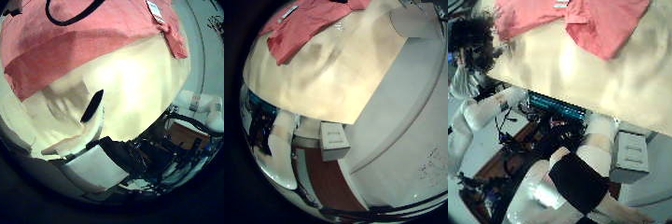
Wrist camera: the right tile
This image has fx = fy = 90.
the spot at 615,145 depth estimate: 40.8 inches.
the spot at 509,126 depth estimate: 68.2 inches.
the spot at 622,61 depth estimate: 6.5 inches.
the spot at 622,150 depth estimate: 33.2 inches.
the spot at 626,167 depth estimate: 27.0 inches.
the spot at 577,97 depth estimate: 11.6 inches.
